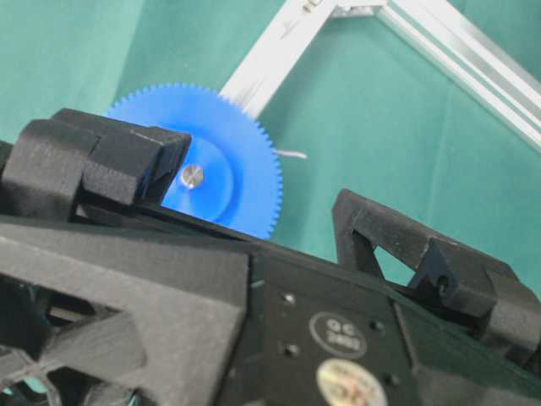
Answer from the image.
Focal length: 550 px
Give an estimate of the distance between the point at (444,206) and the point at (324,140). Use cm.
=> 9.3 cm
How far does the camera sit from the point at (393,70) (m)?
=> 0.380 m
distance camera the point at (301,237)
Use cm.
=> 36.1 cm
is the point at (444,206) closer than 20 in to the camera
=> yes
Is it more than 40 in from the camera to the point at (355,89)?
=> no
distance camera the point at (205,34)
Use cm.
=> 35.4 cm
